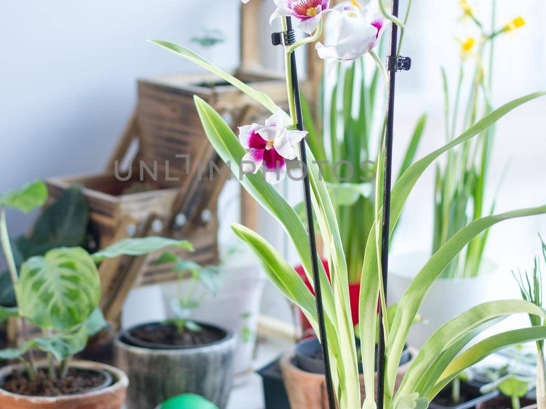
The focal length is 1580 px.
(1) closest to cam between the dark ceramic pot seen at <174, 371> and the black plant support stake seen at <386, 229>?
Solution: the black plant support stake
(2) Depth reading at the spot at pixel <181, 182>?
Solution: 1.85 m
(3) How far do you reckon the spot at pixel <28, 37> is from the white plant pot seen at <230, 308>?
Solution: 0.41 m
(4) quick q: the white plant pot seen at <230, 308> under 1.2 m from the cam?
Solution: no
